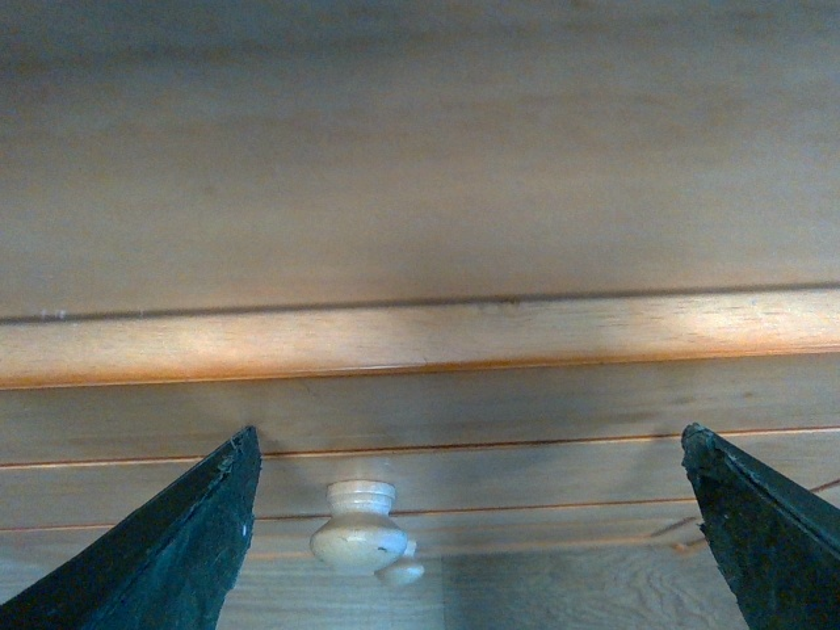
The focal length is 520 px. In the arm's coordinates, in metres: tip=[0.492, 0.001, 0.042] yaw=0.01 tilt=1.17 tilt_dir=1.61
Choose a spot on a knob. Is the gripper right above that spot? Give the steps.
Knob: at (357, 526)
Spot straight below the gripper: (461, 438)
Offset right in the image ~ -0.023 m
Offset up in the image ~ -0.011 m
Image right, in the arm's axes = (cos(yaw), sin(yaw)) = (cos(0.01), sin(0.01)) = (1.000, 0.010)
Image up, in the arm's axes = (-sin(yaw), cos(yaw)) = (-0.010, 1.000)
Move = offset right * image right + offset up * image up = -0.023 * (1.000, 0.010) + (-0.011) * (-0.010, 1.000) = (-0.023, -0.011) m
New position = tip + move = (0.492, 0.001) + (-0.023, -0.011) = (0.469, -0.010) m
Length of the move = sqrt((-0.023)**2 + (-0.011)**2) = 0.025 m
Lined up (within 0.02 m)? 0.025 >= 0.02, so no
